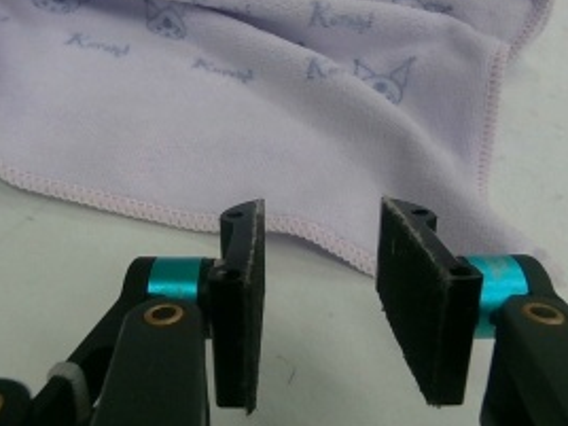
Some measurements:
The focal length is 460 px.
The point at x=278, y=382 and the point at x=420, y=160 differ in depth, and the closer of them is the point at x=278, y=382.
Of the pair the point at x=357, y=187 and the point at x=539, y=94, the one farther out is the point at x=539, y=94.
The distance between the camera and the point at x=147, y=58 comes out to 19 centimeters.
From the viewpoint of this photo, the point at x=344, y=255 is 15 centimeters away.
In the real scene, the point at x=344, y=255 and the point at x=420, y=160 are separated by 5 centimeters, point to point.
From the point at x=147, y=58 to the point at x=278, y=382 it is 14 centimeters.
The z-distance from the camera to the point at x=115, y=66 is 19 centimeters.
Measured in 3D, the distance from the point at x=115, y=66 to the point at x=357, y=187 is 11 centimeters.
